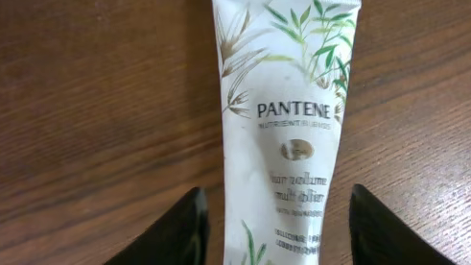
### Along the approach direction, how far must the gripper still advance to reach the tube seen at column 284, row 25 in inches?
3.3 in.

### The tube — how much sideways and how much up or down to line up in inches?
Right: 0.1 in and up: 1.3 in.

